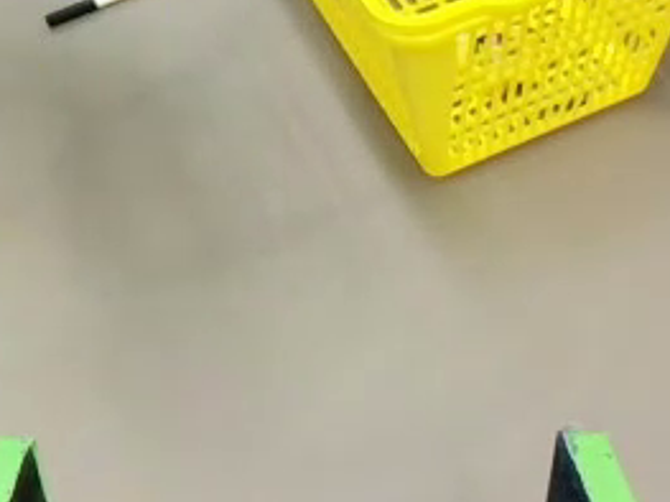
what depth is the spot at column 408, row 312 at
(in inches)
It's roughly 23.9 inches from the lens.
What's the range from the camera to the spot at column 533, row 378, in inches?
Somewhere near 22.4 inches.
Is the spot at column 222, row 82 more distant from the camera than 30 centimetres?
Yes.
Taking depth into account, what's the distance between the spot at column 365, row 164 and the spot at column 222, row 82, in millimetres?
Looks like 150 millimetres.
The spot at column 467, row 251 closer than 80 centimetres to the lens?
Yes.
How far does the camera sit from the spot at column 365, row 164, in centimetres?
The camera is 67.8 centimetres from the spot at column 365, row 164.
